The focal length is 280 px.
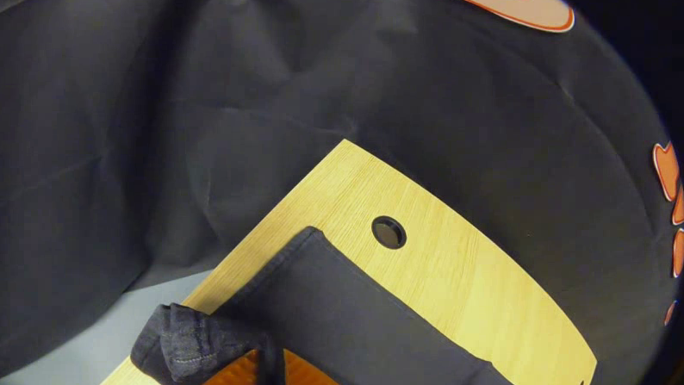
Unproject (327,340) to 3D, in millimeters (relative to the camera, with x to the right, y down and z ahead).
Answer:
(-7, 167, 240)

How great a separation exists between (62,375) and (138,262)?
741 mm

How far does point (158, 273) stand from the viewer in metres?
0.74

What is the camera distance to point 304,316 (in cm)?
24.8

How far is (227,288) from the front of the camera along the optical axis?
0.795ft

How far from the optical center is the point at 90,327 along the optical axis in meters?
0.58

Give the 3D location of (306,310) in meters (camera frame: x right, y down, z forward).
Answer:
(-0.032, 0.134, 0.253)

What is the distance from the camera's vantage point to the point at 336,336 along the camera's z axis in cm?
24.6

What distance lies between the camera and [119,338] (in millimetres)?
611

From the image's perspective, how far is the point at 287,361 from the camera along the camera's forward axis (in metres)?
0.11

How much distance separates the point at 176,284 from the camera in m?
0.82

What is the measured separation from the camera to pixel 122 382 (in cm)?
13.2

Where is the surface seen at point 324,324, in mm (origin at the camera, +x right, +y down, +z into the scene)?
(-12, 150, 250)
